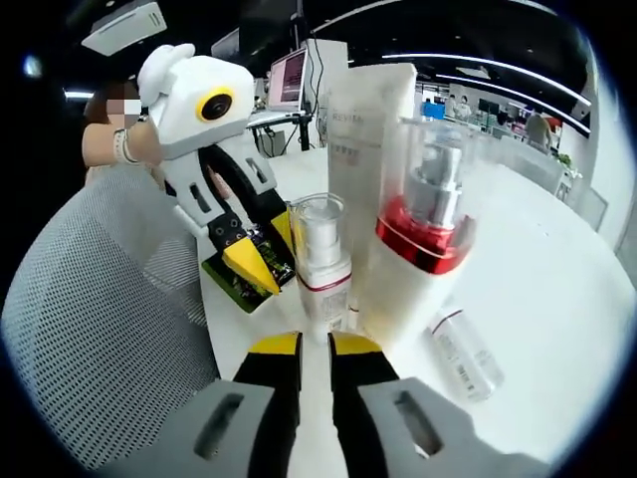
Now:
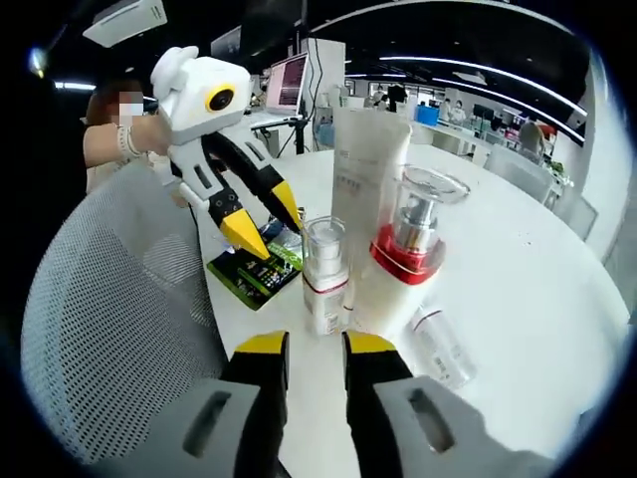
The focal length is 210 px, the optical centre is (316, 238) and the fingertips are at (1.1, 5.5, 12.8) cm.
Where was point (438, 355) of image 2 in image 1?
[461, 362]
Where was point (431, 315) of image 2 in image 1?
[451, 315]
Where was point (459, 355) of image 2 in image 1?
[485, 361]
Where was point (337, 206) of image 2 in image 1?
[334, 181]
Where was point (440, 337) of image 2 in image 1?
[462, 341]
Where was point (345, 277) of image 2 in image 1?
[348, 269]
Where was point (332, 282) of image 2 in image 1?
[331, 276]
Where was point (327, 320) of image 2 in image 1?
[329, 324]
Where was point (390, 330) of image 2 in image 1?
[407, 335]
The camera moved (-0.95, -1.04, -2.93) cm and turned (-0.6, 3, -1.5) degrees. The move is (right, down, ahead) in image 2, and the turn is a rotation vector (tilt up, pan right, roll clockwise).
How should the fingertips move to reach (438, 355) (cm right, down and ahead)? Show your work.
Same point in image 1: (461, 362)
Lens distortion: too large to triangulate
Depth ≈ 14.8 cm
Right of the camera ≈ 11.3 cm
Down from the camera ≈ 10.8 cm
From the fingertips = (right, down, depth) - fingertips = (11.3, 10.8, 14.8) - (1.1, 5.5, 12.8) = (10.2, 5.3, 2.0) cm
Between the fingers? no
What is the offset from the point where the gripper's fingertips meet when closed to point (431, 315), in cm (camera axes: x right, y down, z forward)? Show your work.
Same point in image 1: (451, 315)
Lens distortion: too large to triangulate
Depth ≈ 17.6 cm
Right of the camera ≈ 11.4 cm
Down from the camera ≈ 7.6 cm
From the fingertips = (right, down, depth) - fingertips = (11.4, 7.6, 17.6) - (1.1, 5.5, 12.8) = (10.3, 2.1, 4.8) cm
Between the fingers? no
